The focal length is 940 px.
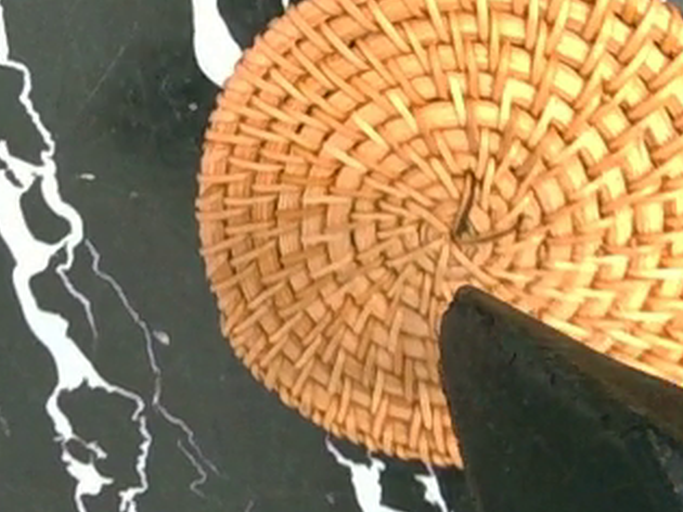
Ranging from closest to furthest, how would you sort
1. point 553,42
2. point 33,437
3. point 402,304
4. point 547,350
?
point 547,350 < point 553,42 < point 402,304 < point 33,437

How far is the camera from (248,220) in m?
0.173

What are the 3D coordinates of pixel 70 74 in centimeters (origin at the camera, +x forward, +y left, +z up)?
(17.4, 5.2, 3.5)

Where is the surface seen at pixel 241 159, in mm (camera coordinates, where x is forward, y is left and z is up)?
(168, 18, 17)

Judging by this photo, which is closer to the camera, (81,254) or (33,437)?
(81,254)

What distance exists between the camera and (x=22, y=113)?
17.9cm

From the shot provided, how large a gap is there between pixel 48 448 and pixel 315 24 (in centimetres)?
11.8

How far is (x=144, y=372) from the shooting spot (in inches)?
7.88

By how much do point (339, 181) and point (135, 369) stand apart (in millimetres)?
66

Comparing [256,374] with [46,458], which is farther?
[46,458]

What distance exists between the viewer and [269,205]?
0.560 feet

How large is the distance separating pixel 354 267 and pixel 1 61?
3.13 inches

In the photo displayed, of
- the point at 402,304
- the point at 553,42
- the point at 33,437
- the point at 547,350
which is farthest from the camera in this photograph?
the point at 33,437

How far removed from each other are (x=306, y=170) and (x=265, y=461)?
0.231ft

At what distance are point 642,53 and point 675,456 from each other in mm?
84

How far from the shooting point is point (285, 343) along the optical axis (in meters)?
0.183

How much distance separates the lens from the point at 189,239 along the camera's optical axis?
18.5 centimetres

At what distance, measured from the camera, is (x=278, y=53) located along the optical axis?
16.0 cm

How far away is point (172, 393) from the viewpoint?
20.2 centimetres

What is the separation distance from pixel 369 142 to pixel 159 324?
62mm

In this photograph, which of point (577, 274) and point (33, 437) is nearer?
point (577, 274)

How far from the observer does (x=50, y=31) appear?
0.171 m

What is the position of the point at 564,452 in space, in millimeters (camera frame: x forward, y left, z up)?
(110, -24, -21)
